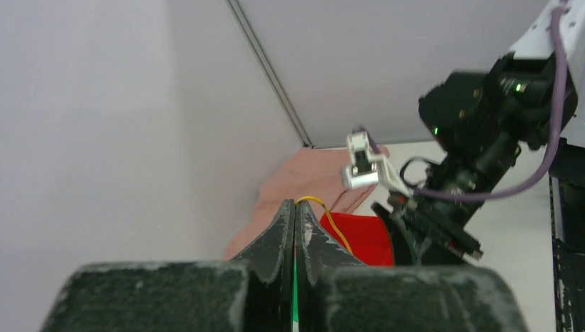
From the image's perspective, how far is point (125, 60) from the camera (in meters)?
0.697

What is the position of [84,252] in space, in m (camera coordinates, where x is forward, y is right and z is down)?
(0.620, -0.415, 0.173)

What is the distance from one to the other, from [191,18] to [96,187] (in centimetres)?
49.6

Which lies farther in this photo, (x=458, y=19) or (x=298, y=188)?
(x=298, y=188)

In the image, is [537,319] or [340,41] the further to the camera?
[340,41]

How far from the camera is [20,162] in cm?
55.3

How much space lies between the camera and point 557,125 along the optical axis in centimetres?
27.8

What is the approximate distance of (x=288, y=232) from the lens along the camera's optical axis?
3.95 inches

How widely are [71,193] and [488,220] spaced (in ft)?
2.668

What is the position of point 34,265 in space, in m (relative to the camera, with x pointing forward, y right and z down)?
(0.561, -0.463, 0.178)

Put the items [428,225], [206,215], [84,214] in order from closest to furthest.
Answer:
[428,225] < [84,214] < [206,215]

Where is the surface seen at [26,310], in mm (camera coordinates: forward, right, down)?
(550, -468, 255)

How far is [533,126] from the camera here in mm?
283

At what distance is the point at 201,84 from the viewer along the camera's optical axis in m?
0.847

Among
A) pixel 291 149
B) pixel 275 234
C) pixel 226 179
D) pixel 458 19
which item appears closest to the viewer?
pixel 275 234

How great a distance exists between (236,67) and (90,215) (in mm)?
561

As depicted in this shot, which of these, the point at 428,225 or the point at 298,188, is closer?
the point at 428,225

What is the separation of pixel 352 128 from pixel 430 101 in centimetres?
76.8

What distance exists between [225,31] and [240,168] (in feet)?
1.339

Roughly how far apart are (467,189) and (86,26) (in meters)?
0.755

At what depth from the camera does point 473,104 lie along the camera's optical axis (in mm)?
257

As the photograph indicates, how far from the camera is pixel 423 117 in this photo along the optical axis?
28.0cm

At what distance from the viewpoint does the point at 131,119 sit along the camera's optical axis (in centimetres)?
70.4
